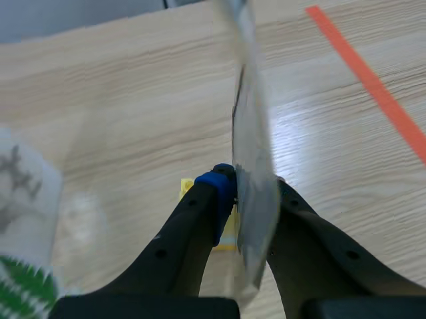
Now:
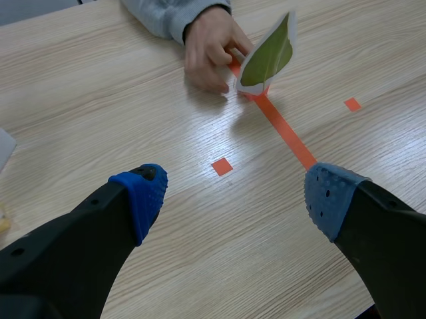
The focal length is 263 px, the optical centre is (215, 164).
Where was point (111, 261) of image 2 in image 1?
on the gripper
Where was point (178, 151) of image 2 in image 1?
hidden
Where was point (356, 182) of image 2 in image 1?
on the gripper
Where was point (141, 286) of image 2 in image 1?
out of view
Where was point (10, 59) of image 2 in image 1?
[79, 72]
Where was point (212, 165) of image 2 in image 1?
hidden
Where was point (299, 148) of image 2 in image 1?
out of view
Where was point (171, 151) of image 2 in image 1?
hidden
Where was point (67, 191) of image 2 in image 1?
hidden
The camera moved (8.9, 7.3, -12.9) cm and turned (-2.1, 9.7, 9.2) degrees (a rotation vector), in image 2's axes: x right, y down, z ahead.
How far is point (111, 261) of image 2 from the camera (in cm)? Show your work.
Same point in image 1: it moves with the camera, so can't triangulate
Depth ≈ 9.4 cm
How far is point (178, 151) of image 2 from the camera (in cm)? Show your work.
Same point in image 1: hidden, so can't triangulate
Depth ≈ 33.4 cm
